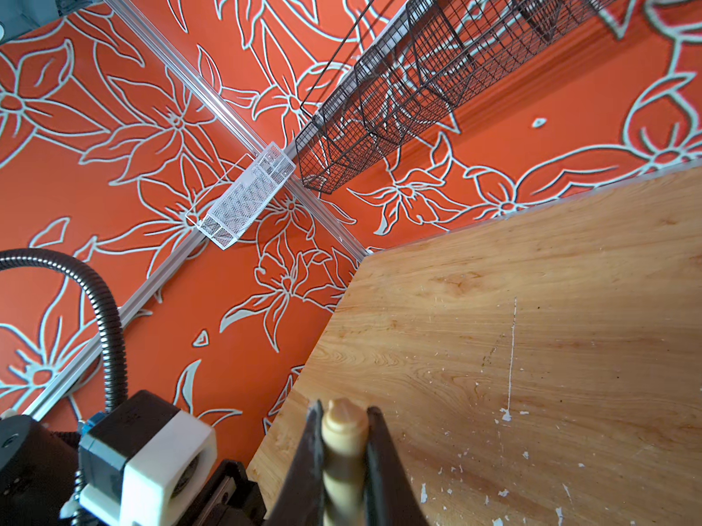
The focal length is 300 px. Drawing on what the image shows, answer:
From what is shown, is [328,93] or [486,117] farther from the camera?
[328,93]

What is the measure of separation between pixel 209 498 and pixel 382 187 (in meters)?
0.691

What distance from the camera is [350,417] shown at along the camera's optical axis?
0.079 meters

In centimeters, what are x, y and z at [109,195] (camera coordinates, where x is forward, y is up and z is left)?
(66.3, 14.6, 55.4)

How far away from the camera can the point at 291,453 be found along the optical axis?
62.4 centimetres

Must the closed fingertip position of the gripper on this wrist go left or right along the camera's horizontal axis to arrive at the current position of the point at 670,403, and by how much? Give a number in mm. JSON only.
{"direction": "right", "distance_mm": 296}

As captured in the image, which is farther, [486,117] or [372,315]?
[372,315]

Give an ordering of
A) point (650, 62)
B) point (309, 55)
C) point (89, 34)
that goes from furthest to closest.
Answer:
point (89, 34) → point (309, 55) → point (650, 62)

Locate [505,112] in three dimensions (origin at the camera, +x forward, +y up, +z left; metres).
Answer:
(0.499, 0.240, -0.262)

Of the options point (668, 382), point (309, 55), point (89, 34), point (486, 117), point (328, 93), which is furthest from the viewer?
point (89, 34)

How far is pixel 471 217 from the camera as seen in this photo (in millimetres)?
692

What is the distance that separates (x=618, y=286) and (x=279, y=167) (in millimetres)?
717

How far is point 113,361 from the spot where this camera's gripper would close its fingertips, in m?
0.118

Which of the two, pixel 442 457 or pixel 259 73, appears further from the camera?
pixel 259 73

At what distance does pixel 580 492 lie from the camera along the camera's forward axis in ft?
0.936

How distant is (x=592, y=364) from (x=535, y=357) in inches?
2.35

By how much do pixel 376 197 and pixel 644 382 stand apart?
62.0cm

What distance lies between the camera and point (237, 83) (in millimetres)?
741

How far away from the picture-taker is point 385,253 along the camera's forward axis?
2.946 feet

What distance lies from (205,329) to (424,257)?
0.569 meters

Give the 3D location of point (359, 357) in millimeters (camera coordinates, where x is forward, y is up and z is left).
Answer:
(665, -196, -19)

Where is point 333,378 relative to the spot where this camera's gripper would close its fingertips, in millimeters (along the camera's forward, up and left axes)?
(590, -200, 38)

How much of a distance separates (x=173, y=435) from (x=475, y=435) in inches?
14.65

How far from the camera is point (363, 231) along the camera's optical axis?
95.1 cm

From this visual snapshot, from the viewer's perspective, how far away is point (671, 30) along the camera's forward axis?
0.347 metres

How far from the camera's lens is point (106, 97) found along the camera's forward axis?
68.4 centimetres

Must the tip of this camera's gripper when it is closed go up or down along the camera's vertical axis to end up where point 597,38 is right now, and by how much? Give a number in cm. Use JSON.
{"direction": "up", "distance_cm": 32.1}
